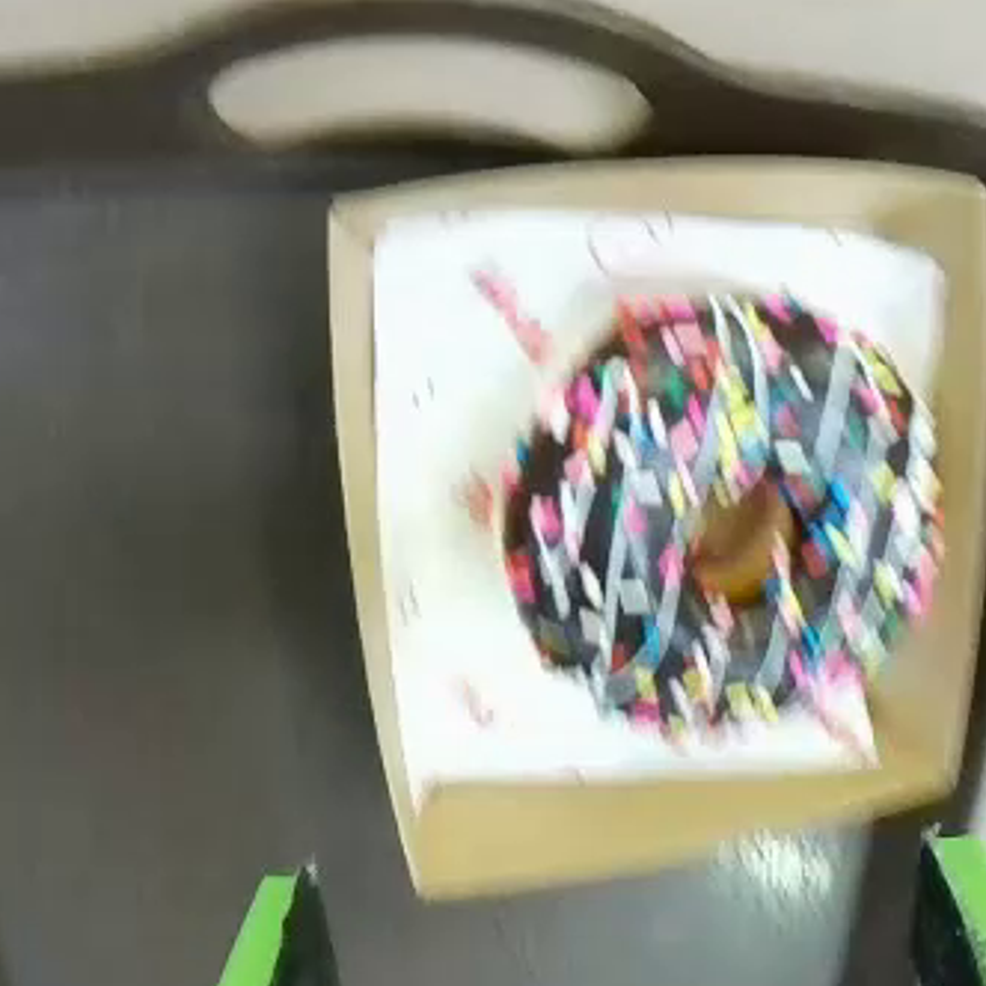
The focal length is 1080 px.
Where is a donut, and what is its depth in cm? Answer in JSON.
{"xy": [720, 509], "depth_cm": 20.3}
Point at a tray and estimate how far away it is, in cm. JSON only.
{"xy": [34, 292], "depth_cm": 19.7}
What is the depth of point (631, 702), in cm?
21.1
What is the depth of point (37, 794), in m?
0.231
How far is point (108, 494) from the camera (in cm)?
21.4
